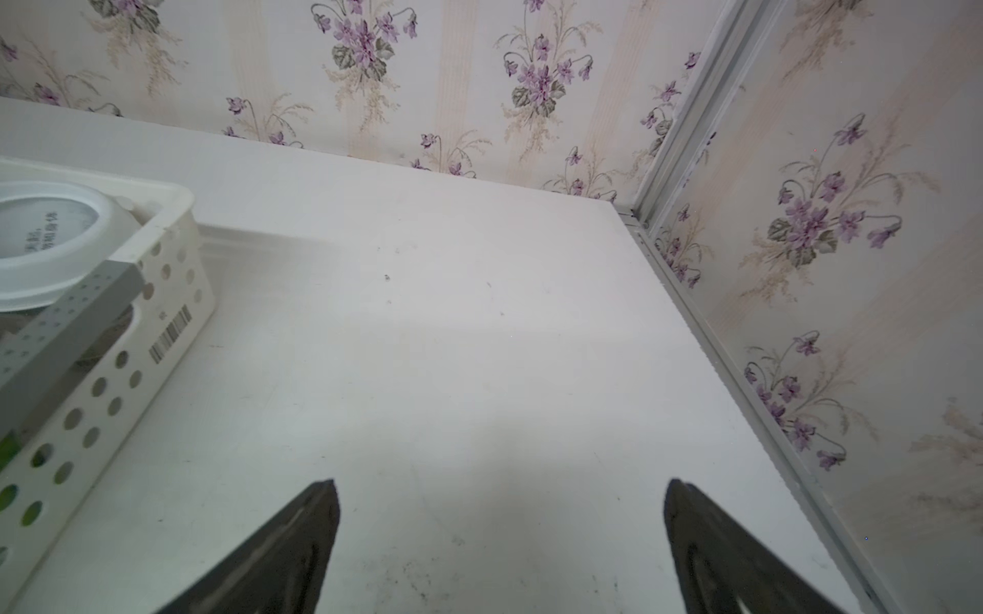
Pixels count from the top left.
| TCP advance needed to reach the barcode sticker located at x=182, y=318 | 112 mm. |
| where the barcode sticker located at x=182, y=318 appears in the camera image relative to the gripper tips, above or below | Above. |
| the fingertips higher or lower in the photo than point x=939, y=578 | Higher. |
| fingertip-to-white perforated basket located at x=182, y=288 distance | 213 mm. |
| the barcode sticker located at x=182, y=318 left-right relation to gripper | Left. |
